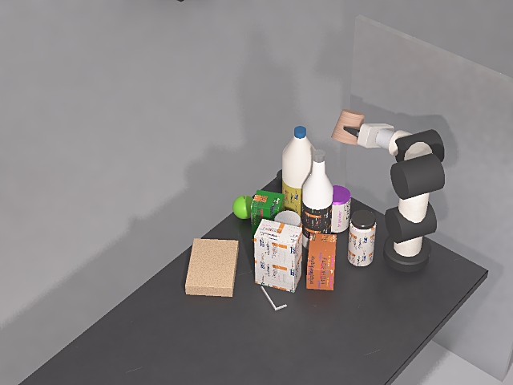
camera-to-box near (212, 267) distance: 2.36 m
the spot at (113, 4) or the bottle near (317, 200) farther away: the spot at (113, 4)
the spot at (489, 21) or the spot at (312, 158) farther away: the spot at (489, 21)
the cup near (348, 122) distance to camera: 2.50 m
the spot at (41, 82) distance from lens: 4.34 m
